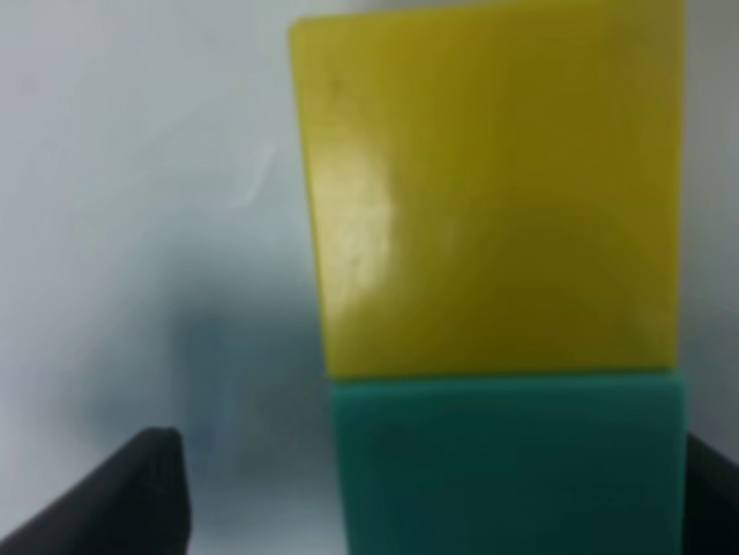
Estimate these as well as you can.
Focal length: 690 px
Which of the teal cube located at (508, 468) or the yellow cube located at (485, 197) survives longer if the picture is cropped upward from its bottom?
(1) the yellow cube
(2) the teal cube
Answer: (1)
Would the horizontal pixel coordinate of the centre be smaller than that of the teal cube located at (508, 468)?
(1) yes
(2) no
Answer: (1)
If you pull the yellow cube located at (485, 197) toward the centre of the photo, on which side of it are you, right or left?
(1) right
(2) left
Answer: (2)
